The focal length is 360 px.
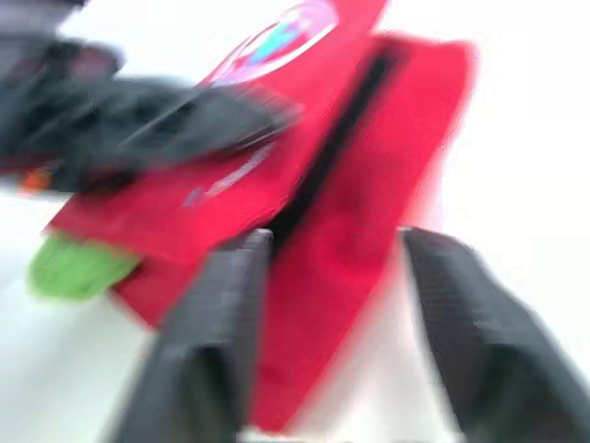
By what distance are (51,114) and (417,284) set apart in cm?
13.2

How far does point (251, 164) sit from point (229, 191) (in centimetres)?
1.2

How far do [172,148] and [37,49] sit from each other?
2.52 inches

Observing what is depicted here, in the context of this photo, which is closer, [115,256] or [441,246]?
[441,246]

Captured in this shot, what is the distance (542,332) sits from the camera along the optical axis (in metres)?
0.061

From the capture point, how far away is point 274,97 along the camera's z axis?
0.146m

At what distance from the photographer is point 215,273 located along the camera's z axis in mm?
70

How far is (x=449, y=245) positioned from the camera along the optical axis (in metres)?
0.081

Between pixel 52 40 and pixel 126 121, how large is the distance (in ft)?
0.159

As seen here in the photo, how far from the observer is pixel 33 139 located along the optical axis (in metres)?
0.125

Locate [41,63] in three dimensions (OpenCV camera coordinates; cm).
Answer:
(-9.1, -5.7, 12.9)

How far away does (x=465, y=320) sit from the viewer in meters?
0.066

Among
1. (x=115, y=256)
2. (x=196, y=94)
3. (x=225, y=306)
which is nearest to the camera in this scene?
(x=225, y=306)

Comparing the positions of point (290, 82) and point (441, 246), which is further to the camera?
point (290, 82)

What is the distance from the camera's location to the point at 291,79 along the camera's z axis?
0.148 meters

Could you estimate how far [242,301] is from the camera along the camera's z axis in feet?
0.218

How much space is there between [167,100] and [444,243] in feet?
0.320

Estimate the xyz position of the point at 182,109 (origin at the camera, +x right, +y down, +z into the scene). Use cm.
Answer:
(-3.8, -3.8, 12.0)

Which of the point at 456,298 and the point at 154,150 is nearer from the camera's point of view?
the point at 456,298

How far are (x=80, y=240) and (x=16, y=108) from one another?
6.6 centimetres

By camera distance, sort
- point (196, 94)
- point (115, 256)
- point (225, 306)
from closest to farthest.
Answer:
point (225, 306) → point (196, 94) → point (115, 256)

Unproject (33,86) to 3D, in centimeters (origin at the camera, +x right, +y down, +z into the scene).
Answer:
(-9.1, -4.7, 12.5)

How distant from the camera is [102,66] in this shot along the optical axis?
0.144 m
